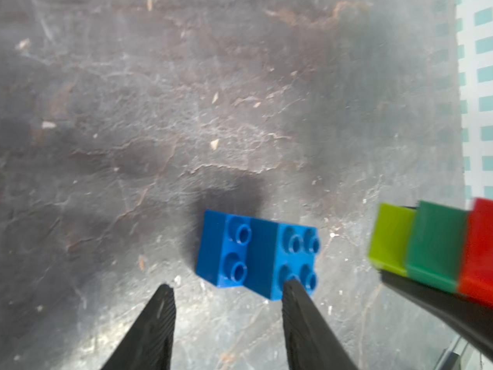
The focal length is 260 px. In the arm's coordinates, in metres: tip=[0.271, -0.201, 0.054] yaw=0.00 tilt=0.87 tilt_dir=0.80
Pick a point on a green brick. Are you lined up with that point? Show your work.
Green brick: at (388, 247)
Going straight down, the gripper lands at: (172, 270)
Error right in the picture: about 0.094 m
Error up in the picture: about 0.008 m
Picture right, in the arm's axes = (cos(yaw), sin(yaw)) = (cos(0.00), sin(0.00)) = (1.000, 0.000)
Picture up, in the arm's axes = (-sin(yaw), cos(yaw)) = (0.000, 1.000)
Move = error right * picture right + error up * picture up = 0.094 * (1.000, 0.000) + 0.008 * (0.000, 1.000) = (0.094, 0.008) m
Target = tip + move = (0.271, -0.201) + (0.094, 0.008) = (0.365, -0.193) m
Distance to move = sqrt(0.094^2 + 0.008^2) = 0.094 m
Lined up (within 0.02 m)? 0.094 >= 0.02, so no
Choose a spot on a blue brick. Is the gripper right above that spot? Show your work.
Blue brick: at (228, 232)
Going straight down, the gripper lands at: (172, 270)
Error right in the picture: about 0.019 m
Error up in the picture: about 0.018 m
Picture right, in the arm's axes = (cos(yaw), sin(yaw)) = (cos(0.00), sin(0.00)) = (1.000, 0.000)
Picture up, in the arm's axes = (-sin(yaw), cos(yaw)) = (0.000, 1.000)
Move = error right * picture right + error up * picture up = 0.019 * (1.000, 0.000) + 0.018 * (0.000, 1.000) = (0.019, 0.018) m
Target = tip + move = (0.271, -0.201) + (0.019, 0.018) = (0.290, -0.183) m
Distance to move = sqrt(0.019^2 + 0.018^2) = 0.026 m
Lined up (within 0.02 m)? 0.026 >= 0.02, so no
